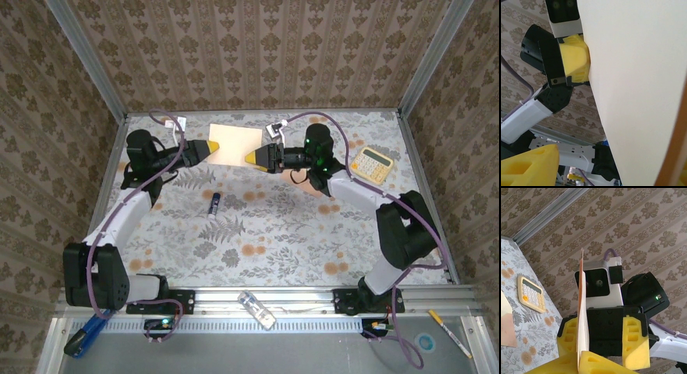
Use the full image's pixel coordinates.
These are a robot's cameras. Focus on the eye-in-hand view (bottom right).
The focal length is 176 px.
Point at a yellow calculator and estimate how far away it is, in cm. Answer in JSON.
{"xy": [532, 294], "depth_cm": 65.6}
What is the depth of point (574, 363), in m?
0.078
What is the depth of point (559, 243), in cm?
84.3
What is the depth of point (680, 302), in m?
0.742
